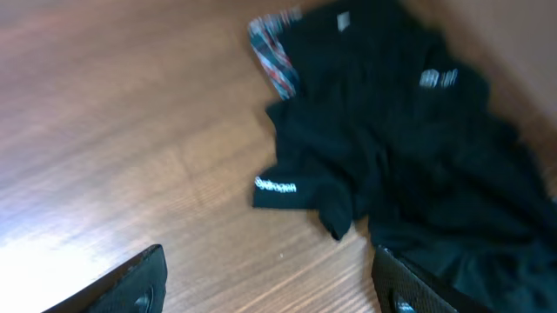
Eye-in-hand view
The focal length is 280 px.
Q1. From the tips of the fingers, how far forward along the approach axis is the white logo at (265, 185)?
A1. About 231 mm

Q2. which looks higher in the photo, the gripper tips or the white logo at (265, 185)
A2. The white logo at (265, 185)

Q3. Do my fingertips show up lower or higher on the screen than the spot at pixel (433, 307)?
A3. Higher

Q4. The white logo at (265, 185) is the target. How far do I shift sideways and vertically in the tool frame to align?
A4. Left: 14 mm; down: 108 mm

